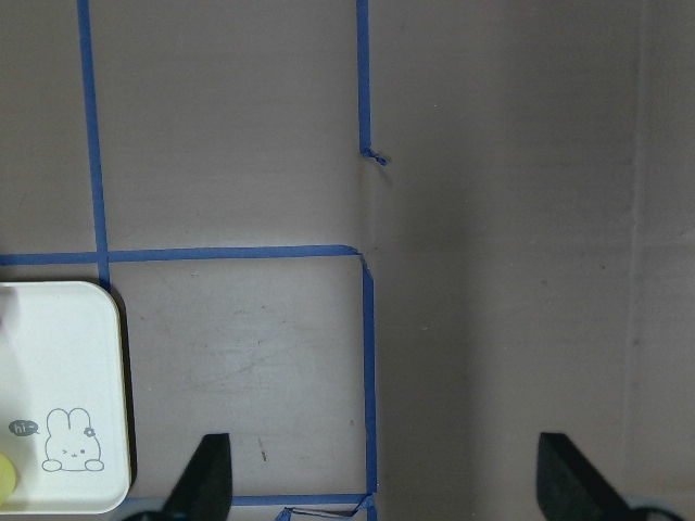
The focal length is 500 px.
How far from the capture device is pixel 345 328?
463 millimetres

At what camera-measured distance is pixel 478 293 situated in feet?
1.504

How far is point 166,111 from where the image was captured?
0.442 meters

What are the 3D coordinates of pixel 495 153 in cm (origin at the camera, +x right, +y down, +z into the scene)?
(12.8, -9.6, 44.3)

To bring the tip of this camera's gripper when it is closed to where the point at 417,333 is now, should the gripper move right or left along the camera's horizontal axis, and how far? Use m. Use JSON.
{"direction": "right", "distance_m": 0.049}

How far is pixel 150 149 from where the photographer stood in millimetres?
446

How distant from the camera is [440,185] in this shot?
44.7cm

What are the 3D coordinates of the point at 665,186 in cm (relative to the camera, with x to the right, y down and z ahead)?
(27.9, -6.8, 44.6)

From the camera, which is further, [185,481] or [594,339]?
[594,339]

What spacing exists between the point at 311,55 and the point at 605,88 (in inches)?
10.11

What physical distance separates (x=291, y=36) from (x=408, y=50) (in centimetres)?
10.2

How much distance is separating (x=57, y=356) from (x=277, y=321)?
0.683 feet

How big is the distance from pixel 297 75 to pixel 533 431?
39.0 cm

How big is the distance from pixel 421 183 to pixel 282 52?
0.166m

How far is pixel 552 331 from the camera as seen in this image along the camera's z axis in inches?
18.19

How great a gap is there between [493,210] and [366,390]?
20.2 cm

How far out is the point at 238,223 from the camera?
0.453 meters

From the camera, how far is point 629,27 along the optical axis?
430 millimetres

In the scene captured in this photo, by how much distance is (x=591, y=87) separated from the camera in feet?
1.432

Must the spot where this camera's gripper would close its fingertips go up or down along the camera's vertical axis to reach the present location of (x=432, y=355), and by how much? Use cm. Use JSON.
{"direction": "down", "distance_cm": 2.8}

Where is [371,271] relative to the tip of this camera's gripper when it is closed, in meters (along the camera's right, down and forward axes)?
(0.007, -0.049, 0.297)

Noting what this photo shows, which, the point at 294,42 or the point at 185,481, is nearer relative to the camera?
the point at 185,481

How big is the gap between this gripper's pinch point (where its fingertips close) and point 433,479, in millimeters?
359

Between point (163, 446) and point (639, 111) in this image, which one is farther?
point (163, 446)

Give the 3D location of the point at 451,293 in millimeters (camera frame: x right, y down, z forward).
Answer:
(92, 28, 459)
